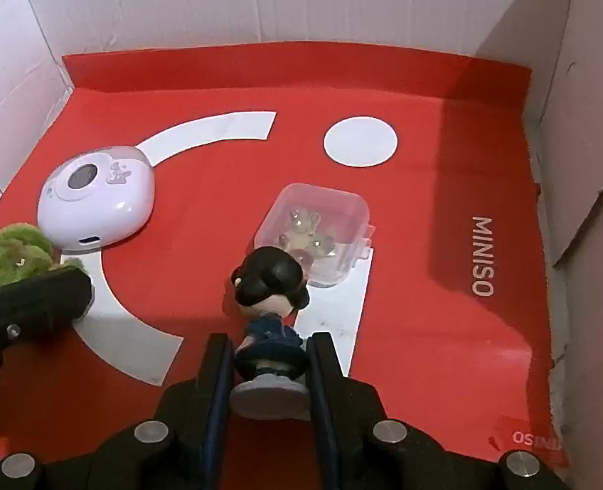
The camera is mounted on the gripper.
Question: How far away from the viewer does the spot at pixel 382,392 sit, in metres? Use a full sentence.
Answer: The camera sees the spot at pixel 382,392 at a depth of 0.122 m.

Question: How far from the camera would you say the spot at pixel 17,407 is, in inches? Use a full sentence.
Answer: In camera coordinates, the spot at pixel 17,407 has a depth of 4.9 in.

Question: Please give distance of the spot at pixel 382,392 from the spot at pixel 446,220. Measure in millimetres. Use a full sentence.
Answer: A straight line from the spot at pixel 382,392 to the spot at pixel 446,220 would be 70 mm long.

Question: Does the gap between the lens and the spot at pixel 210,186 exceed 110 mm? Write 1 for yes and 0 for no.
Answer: 1

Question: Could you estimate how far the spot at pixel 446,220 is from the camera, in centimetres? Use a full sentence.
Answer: The depth of the spot at pixel 446,220 is 15.9 cm.

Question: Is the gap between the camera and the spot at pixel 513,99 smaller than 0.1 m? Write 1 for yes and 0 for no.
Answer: 0

